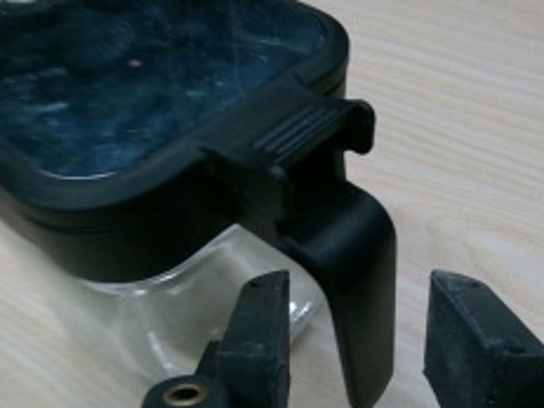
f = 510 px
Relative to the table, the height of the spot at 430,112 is 0 cm.
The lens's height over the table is 14 cm.
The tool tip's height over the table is 5 cm.
